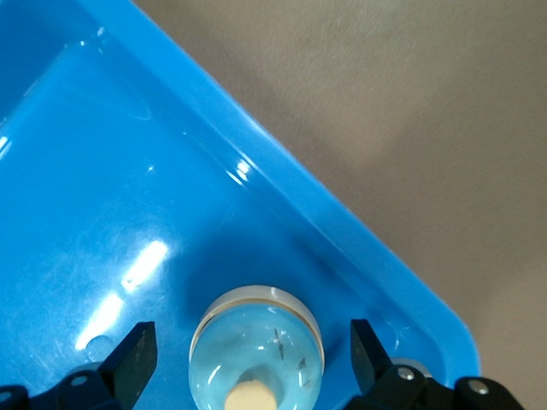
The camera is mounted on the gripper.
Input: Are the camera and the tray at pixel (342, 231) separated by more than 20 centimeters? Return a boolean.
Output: false
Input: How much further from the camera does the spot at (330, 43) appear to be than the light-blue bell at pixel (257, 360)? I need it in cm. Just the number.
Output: 2.1
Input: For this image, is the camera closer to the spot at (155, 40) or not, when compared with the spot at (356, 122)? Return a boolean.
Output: true
